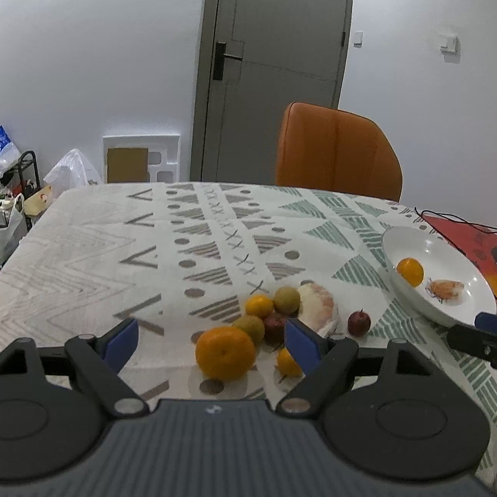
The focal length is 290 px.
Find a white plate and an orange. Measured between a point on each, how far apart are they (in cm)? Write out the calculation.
White plate: at (440, 259), depth ≈ 33.7 cm
Orange: at (225, 349), depth ≈ 18.8 cm
Gap across the image ≈ 34.9 cm
Depth gap = 33.7 - 18.8 = 14.9 cm
Distance = √(gap across the image² + depth gap²) = √(34.9² + 14.9²) = 37.9 cm
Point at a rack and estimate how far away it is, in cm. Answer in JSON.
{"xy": [25, 159], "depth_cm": 141.3}
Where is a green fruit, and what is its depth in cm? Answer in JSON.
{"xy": [287, 299], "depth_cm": 25.4}
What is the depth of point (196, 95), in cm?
141.7
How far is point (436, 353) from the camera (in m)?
0.221
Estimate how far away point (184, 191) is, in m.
0.457
